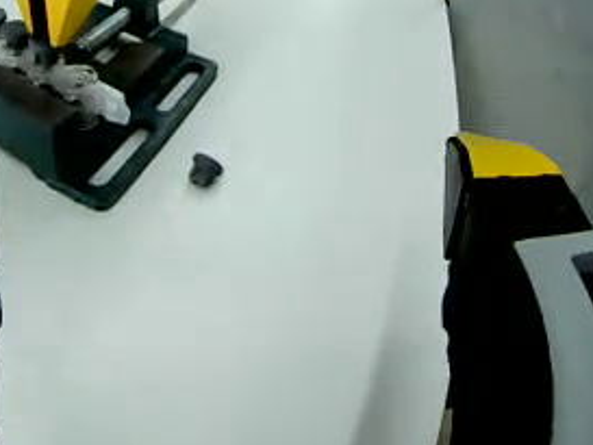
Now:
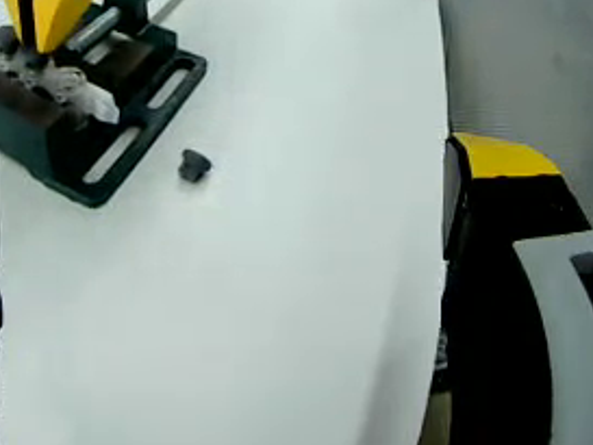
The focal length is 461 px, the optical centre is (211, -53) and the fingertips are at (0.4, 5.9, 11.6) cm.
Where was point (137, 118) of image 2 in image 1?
[147, 120]
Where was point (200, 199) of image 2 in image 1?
[209, 203]
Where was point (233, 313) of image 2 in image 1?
[242, 320]
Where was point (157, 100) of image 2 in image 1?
[167, 103]
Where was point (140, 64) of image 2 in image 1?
[150, 66]
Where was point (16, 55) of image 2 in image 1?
[25, 49]
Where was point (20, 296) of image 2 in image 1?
[20, 297]
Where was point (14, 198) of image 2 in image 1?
[15, 199]
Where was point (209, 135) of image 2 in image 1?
[220, 140]
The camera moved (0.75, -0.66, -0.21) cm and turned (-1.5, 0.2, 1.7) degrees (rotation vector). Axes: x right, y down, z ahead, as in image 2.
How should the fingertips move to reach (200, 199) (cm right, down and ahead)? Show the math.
Same point in image 1: (209, 203)
Lens distortion: large, but it has little effect on this depth
With the camera's turn undone = (209, 203) rotated by (1.5, -0.2, -1.7) degrees = (215, 187)
Shift in x = 215 - 200 = 15 px
Pixels from centre = 215 - 211 = 4 px
Depth = (focal length × move right - pixels from centre × move ahead) / shift = (461 × 0.75 - 4 × (-0.21)) / 15 = (345.75 - (-0.84)) / 15 = 346.59 / 15 = 23.1 cm
Right of the camera ≈ -0.6 cm
Down from the camera ≈ 14.1 cm
Offset = (right, down, depth) - fingertips = (-0.6, 14.1, 23.1) - (0.4, 5.9, 11.6) = (-1.0, 8.2, 11.5) cm
Between the fingers? no
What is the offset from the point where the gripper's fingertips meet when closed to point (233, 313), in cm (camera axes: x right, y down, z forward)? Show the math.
Same point in image 1: (242, 320)
Lens distortion: too large to triangulate
Depth by eye ≈ 16.1 cm
Right of the camera ≈ 1.0 cm
Down from the camera ≈ 16.7 cm
Offset = (right, down, depth) - fingertips = (1.0, 16.7, 16.1) - (0.4, 5.9, 11.6) = (0.6, 10.8, 4.5) cm
Between the fingers? no
